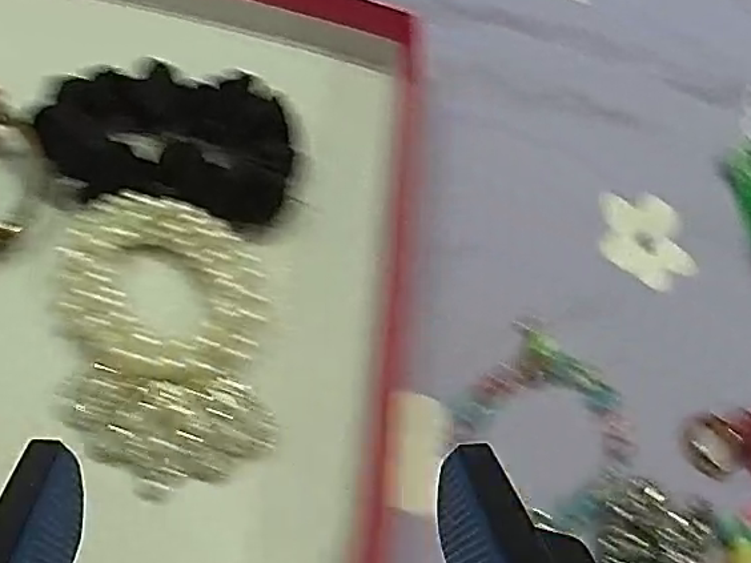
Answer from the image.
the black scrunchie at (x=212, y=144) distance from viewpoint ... 25.8 cm
